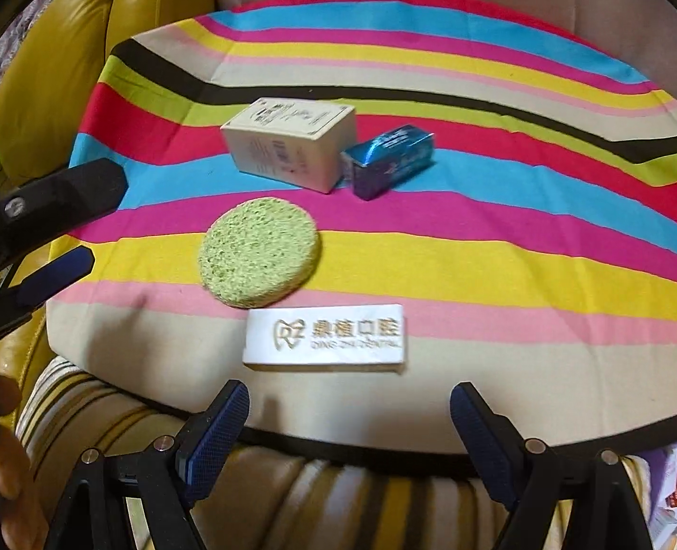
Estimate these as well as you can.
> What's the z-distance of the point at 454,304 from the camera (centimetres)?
Roughly 15.5 cm.
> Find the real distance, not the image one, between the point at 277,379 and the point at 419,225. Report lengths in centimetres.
About 12.9 cm, straight-line.
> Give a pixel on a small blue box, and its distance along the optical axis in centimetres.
391,160, 18.9 cm
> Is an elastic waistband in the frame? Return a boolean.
false
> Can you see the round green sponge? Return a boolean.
true
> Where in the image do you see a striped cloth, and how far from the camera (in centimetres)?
496,259, 16.7 cm
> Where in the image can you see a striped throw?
329,507
